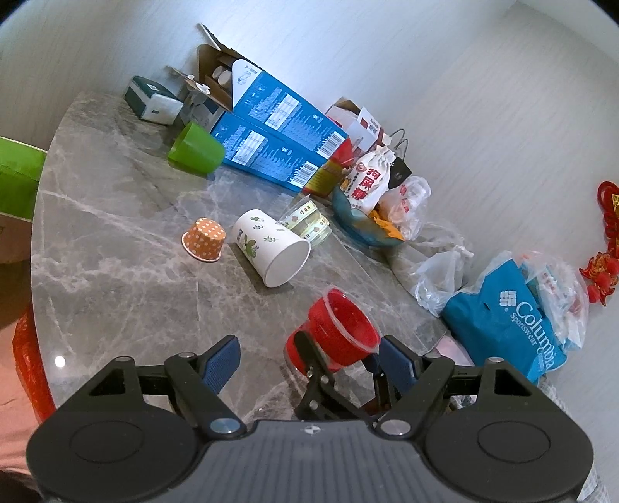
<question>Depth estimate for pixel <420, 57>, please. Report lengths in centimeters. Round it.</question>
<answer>84 cm</answer>
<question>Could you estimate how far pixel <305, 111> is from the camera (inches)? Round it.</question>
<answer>21 in</answer>
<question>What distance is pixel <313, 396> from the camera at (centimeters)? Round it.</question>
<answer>20 cm</answer>
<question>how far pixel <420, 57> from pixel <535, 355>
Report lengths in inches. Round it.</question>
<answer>44 in</answer>
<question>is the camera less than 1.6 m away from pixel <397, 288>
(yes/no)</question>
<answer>yes</answer>
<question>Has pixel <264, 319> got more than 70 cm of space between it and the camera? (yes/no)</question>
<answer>no</answer>
